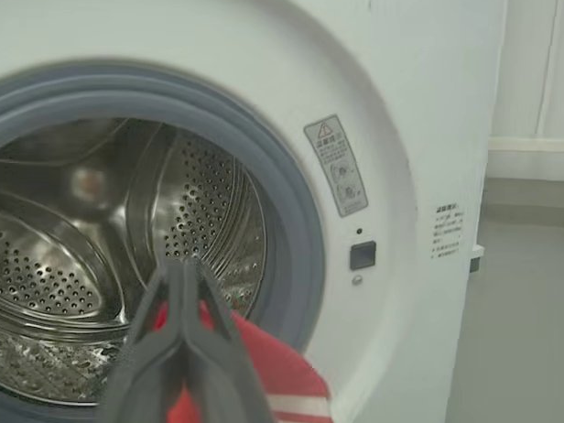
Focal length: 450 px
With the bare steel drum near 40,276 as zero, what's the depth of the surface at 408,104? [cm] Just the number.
-31.7
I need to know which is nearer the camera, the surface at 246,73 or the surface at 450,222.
surface at 246,73
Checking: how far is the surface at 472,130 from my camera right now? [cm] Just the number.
37.3
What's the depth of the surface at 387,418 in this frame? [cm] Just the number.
44.8
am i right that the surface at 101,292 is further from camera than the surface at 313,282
Yes.
